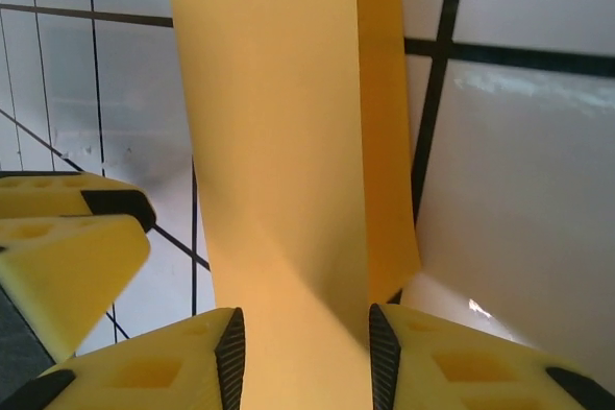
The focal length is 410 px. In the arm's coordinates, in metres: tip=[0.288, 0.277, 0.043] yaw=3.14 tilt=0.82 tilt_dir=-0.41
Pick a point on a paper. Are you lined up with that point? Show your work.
Paper: pixel (277, 109)
Where the gripper would land if lowered straight down: (346, 305)
Gap right in the image ≈ -0.023 m
Gap up in the image ≈ 0.049 m
Image right, in the arm's axes = (cos(yaw), sin(yaw)) = (cos(3.14), sin(3.14)) = (-1.000, 0.002)
Image up, in the arm's axes = (-sin(yaw), cos(yaw)) = (-0.002, -1.000)
Move = gap right × image right + gap up × image up = -0.023 × (-1.000, 0.002) + 0.049 × (-0.002, -1.000) = (0.023, -0.049) m
Target = tip + move = (0.288, 0.277) + (0.023, -0.049) = (0.311, 0.228) m
Distance to move = √(0.023² + (-0.049)²) = 0.054 m
Lined up (within 0.02 m)? 0.054 ≥ 0.02, so no
